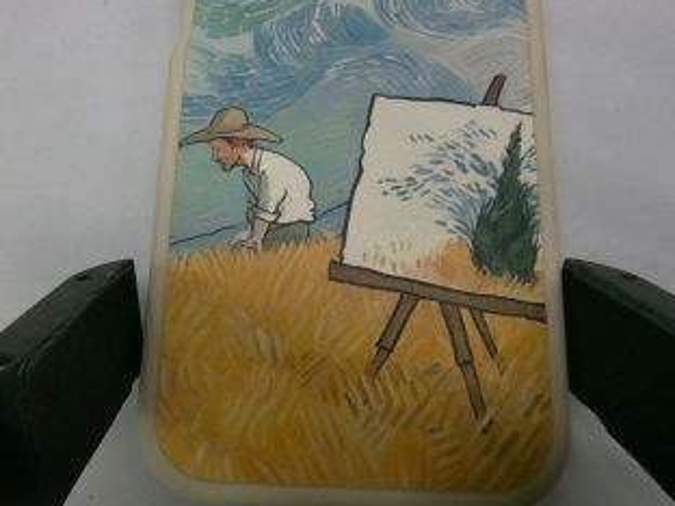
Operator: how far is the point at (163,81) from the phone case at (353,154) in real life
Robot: Roughly 5.2 centimetres in a straight line.
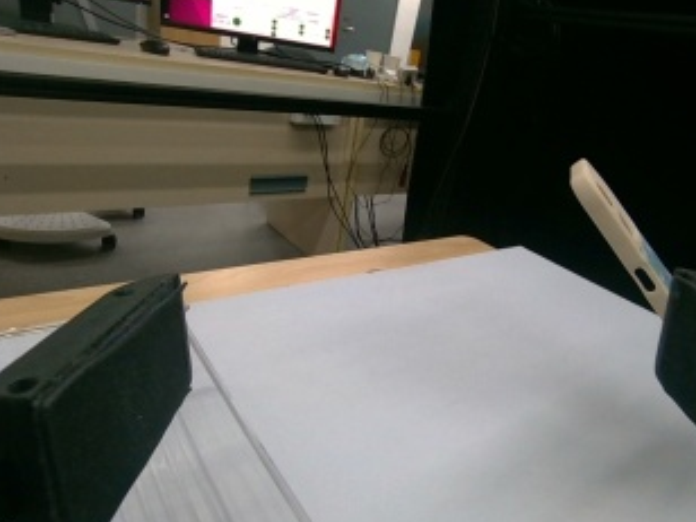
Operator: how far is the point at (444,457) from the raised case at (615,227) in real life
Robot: Roughly 18.8 centimetres in a straight line.
